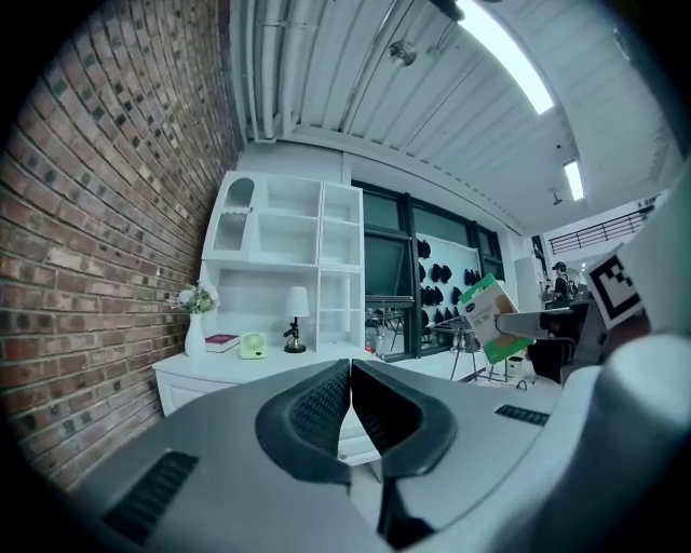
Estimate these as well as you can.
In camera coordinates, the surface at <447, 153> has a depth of 165.0 cm.
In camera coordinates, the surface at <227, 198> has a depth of 87.8 cm.
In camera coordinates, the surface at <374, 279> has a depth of 192.9 cm.
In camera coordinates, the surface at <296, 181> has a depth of 105.5 cm.
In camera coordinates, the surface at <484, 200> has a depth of 232.4 cm.
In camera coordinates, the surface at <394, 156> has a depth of 174.1 cm.
